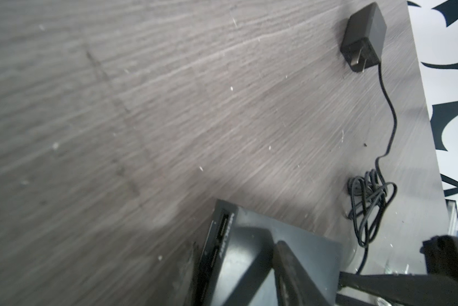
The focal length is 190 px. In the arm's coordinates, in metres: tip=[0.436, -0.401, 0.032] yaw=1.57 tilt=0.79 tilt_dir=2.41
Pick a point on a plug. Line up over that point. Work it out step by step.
Plug: at (362, 45)
Spot straight below the gripper: (233, 254)
Error right in the image ≈ 0.146 m
Error up in the image ≈ 0.150 m
Image right, in the arm's axes = (cos(yaw), sin(yaw)) = (cos(1.57), sin(1.57)) = (0.001, 1.000)
Image up, in the arm's axes = (-sin(yaw), cos(yaw)) = (-1.000, 0.001)
Move = error right × image right + error up × image up = 0.146 × (0.001, 1.000) + 0.150 × (-1.000, 0.001) = (-0.150, 0.146) m
New position = tip + move = (0.436, -0.401) + (-0.150, 0.146) = (0.286, -0.255) m
Length of the move = √((-0.150)² + 0.146²) = 0.209 m
Lined up before moving (within 0.02 m)? 0.209 ≥ 0.02, so no
